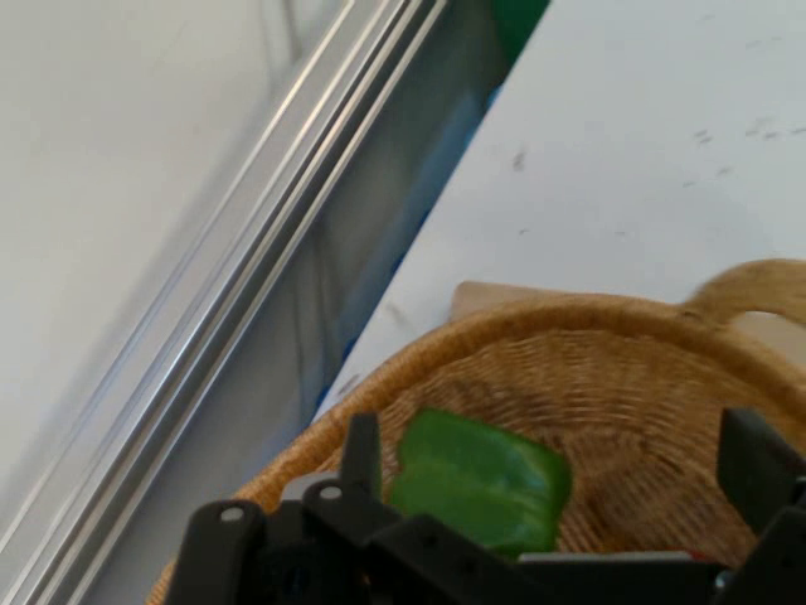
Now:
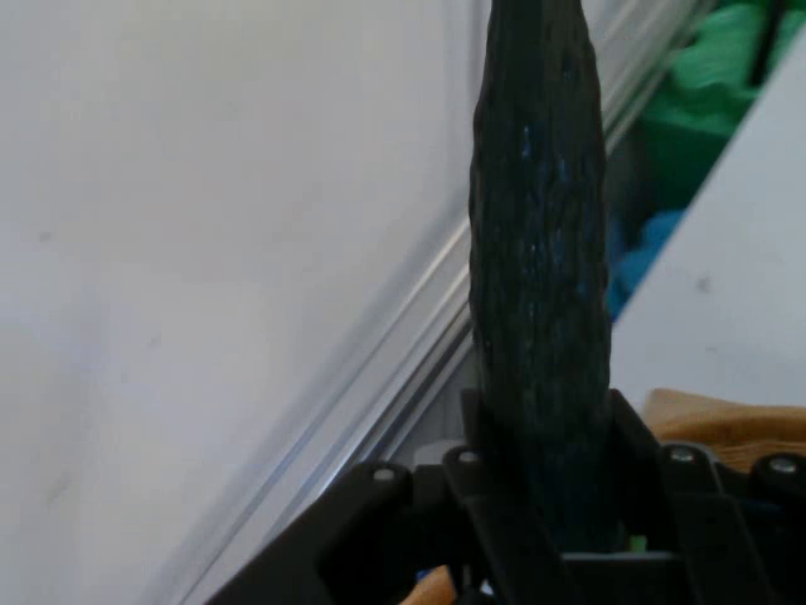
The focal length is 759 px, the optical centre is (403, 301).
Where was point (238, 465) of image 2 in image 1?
[43, 403]
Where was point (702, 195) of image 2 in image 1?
[520, 60]
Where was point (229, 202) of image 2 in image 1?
out of view
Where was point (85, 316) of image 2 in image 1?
out of view
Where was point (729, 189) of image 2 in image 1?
[548, 51]
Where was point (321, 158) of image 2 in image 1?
[78, 43]
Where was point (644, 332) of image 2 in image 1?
[460, 218]
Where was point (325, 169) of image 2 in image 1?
[86, 56]
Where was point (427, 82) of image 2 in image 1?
out of view
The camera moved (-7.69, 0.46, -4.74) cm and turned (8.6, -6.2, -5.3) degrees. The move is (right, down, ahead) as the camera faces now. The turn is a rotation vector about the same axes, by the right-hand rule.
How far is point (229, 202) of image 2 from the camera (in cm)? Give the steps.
Same point in image 1: out of view, so can't triangulate
Depth by eye ≈ 51.9 cm
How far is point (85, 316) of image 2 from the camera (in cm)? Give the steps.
Same point in image 1: out of view, so can't triangulate
Depth by eye ≈ 46.7 cm
